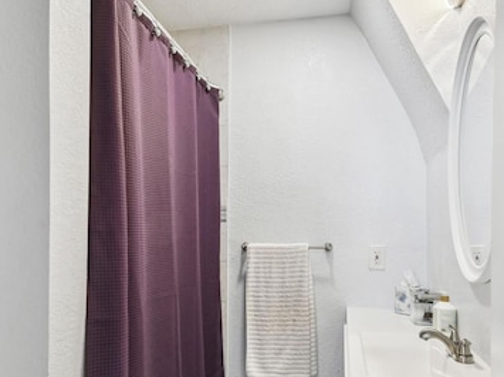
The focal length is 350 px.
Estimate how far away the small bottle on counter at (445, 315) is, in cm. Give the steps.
Opposite edges: (446, 295), (446, 334)
Actual size: about 13.7 cm
Size in pixels = 334 - 295 = 39 px
Distance = focal length * actual size / size in pixels = 350 * 13.7 / 39 = 122.9 cm
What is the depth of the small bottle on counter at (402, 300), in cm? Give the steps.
Opposite edges: (402, 281), (402, 315)
Actual size: about 15.3 cm
Size in pixels = 315 - 281 = 34 px
Distance = focal length * actual size / size in pixels = 350 * 15.3 / 34 = 157.5 cm
